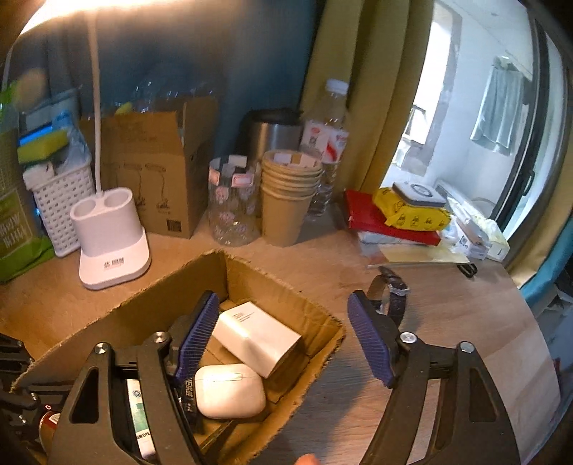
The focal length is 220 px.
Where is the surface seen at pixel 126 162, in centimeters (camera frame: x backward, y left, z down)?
(-21.1, 19.2, -8.8)

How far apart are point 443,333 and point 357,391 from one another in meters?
0.145

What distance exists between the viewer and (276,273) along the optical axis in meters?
0.261

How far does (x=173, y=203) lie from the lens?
250 millimetres

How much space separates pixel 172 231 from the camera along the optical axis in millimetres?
275

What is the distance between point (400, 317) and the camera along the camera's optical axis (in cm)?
17.6

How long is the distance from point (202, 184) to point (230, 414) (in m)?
0.281

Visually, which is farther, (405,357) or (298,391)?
(298,391)

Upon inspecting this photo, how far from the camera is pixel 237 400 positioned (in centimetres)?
11.9

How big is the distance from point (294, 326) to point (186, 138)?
21.2 cm

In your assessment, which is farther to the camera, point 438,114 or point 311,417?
point 438,114

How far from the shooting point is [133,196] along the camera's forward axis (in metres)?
0.241

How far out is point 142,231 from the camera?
0.833ft

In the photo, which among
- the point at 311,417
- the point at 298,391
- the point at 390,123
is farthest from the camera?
the point at 390,123

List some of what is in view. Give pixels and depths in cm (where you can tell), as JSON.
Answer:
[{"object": "water bottle", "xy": [330, 143]}, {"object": "bright window", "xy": [440, 57]}, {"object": "wooden desk", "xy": [466, 322]}, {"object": "white basket", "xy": [61, 207]}, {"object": "wristwatch", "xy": [390, 297], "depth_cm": 17.8}, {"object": "glass jar", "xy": [233, 204]}]

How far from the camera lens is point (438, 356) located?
60 millimetres

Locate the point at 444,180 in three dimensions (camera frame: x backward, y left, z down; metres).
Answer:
(-1.848, -1.718, -0.570)

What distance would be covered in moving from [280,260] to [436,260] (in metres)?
0.267
